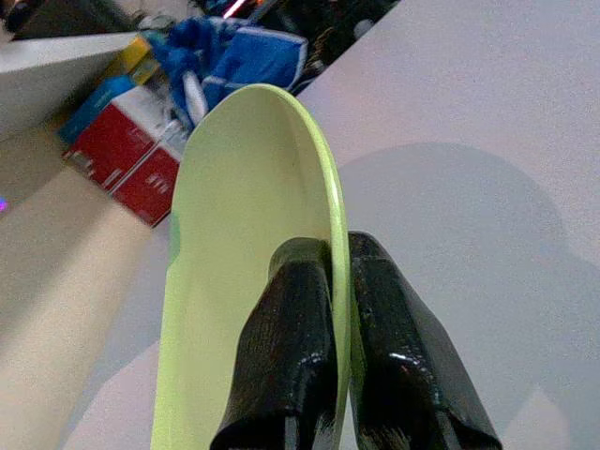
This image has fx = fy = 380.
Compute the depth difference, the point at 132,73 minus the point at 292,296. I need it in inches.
30.5 in

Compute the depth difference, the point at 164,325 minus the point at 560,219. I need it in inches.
3.0 in

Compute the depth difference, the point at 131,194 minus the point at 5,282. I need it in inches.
10.4 in

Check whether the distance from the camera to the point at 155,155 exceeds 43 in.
No

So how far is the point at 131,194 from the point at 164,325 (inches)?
23.9 in

